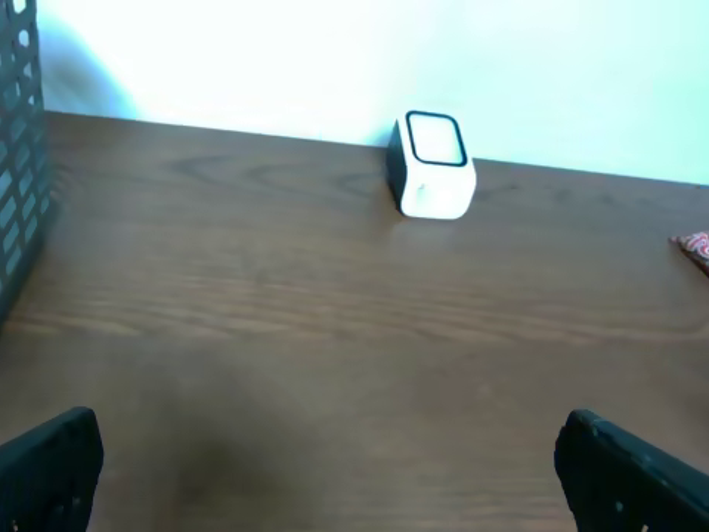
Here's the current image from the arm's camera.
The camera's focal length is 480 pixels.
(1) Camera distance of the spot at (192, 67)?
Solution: 0.584 m
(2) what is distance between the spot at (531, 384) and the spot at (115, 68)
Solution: 0.584 m
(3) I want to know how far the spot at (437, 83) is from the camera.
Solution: 0.658 m
